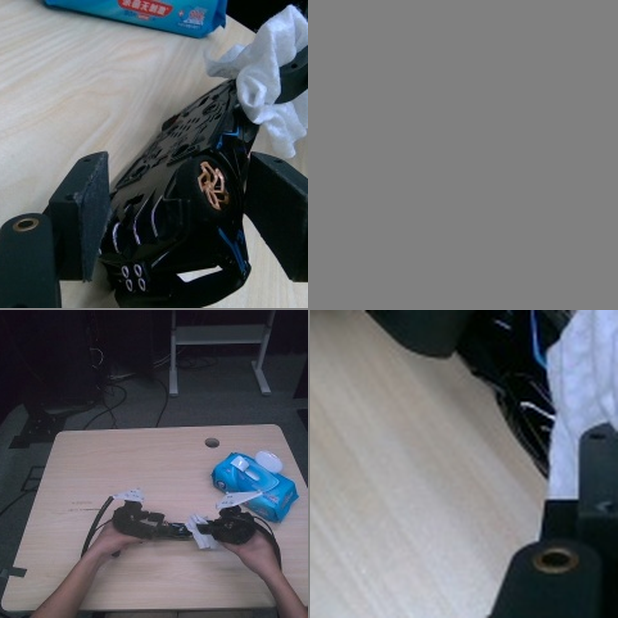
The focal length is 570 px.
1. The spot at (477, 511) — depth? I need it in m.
0.199 metres.
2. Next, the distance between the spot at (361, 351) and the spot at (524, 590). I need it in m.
0.209 metres.
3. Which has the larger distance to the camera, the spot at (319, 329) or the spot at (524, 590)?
The spot at (319, 329).
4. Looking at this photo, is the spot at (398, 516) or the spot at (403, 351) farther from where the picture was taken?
The spot at (403, 351).
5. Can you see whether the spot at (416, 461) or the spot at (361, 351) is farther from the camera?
The spot at (361, 351).
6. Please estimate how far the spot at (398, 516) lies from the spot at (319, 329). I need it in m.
0.109 metres.
